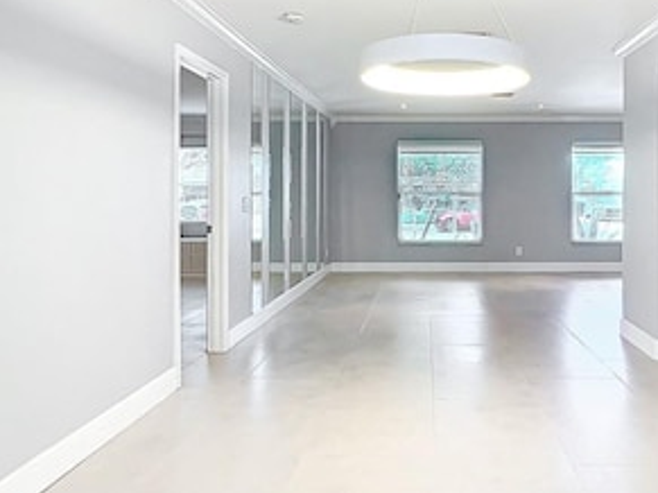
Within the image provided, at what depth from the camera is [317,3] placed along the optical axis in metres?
4.53

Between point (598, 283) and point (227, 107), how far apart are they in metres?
6.04

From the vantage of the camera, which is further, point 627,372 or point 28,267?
point 627,372

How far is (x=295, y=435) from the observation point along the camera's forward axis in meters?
3.61

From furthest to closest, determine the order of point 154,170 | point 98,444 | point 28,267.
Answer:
point 154,170, point 98,444, point 28,267

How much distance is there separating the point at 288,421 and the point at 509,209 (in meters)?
7.68

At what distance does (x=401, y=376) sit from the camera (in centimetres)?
468

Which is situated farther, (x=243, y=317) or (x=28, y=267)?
(x=243, y=317)

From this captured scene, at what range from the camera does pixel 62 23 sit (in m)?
3.16

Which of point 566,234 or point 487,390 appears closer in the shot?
point 487,390

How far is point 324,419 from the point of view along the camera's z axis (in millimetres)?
3841

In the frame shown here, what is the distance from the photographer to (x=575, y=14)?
4.57 m

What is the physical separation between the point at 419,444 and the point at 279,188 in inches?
177

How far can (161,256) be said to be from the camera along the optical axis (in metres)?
4.34

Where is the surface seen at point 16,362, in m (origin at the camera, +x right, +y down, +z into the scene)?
(-1.14, 0.42, 2.92)

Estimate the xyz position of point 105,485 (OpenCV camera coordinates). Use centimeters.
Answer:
(-87, 95, 313)

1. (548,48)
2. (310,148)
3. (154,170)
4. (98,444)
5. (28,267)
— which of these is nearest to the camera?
(28,267)

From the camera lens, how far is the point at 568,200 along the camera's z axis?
1061cm

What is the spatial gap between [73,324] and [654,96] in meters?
3.98

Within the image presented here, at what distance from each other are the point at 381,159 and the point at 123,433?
7.74 metres

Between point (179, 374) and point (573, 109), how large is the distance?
293 inches

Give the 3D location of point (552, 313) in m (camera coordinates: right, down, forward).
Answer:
(2.26, 0.67, 7.00)

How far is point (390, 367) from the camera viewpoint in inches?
195
